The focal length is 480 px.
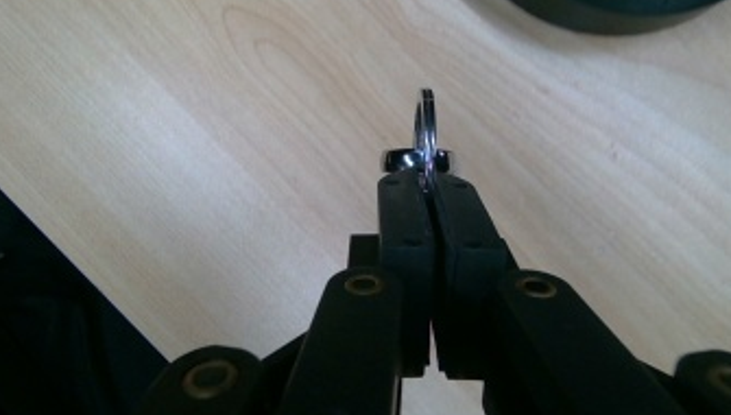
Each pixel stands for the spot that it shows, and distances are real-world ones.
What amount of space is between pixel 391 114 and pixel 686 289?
0.153m

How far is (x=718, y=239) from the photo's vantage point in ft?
0.666

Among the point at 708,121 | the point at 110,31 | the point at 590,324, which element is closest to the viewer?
the point at 590,324

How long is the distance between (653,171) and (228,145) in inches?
7.59

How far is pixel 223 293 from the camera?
22.6cm

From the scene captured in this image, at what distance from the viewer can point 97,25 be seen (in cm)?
22.6

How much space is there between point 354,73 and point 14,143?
6.63 inches

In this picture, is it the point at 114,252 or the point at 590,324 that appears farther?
the point at 114,252

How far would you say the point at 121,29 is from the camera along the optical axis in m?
0.225

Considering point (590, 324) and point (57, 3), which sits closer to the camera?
point (590, 324)

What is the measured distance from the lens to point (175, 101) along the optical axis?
22.4 centimetres

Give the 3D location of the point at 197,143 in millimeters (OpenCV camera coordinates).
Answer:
(-78, -30, 224)

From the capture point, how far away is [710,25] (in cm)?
19.8

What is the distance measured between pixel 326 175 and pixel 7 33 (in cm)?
16.9

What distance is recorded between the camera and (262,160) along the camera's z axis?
8.71 inches

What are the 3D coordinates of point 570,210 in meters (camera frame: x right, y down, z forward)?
(0.092, 0.001, 0.209)

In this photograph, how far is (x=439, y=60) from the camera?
211mm

